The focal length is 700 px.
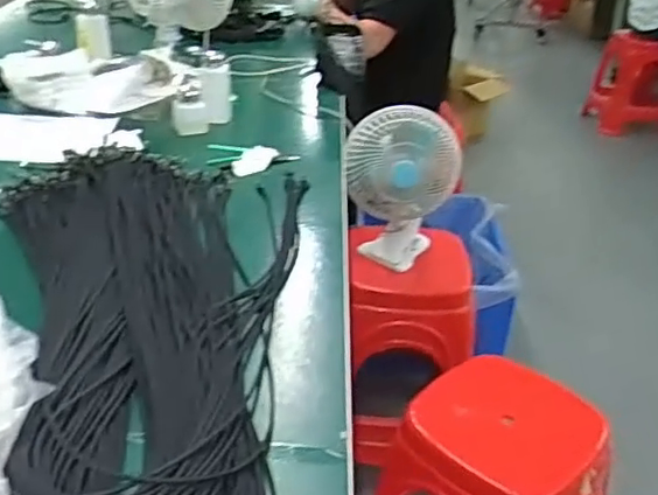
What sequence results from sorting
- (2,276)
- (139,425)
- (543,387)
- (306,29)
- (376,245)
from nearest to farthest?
(139,425) < (2,276) < (543,387) < (376,245) < (306,29)

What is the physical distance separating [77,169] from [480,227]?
1204 millimetres

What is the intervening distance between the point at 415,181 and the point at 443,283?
0.27m

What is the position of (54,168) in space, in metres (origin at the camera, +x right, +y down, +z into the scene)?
(-0.420, -0.121, 1.079)

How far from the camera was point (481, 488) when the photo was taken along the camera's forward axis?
3.533 ft

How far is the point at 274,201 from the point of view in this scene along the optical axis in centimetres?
104.9

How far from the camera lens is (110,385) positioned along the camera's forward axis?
0.66 metres

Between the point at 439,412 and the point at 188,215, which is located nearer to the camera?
the point at 188,215

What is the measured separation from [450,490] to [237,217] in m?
0.55

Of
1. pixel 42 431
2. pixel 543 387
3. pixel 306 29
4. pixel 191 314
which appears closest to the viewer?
pixel 42 431

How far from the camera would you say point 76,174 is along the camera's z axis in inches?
41.13

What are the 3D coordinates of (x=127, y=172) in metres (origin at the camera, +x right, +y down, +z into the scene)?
(-0.290, -0.108, 1.015)

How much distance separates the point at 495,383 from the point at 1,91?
1.08 meters

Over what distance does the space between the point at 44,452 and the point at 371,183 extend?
85.3 cm

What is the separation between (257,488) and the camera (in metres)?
0.57

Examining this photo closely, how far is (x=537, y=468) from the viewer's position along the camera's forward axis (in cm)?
108.9

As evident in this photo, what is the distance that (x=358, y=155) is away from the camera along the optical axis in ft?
4.25

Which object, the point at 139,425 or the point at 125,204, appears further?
the point at 125,204

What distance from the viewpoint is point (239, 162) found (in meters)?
1.14

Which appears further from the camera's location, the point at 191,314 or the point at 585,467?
the point at 585,467

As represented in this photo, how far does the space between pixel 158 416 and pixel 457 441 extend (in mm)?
688

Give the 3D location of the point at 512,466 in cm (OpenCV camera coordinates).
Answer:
(29.3, 34.9, 112.3)

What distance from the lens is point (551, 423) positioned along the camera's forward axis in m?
1.09
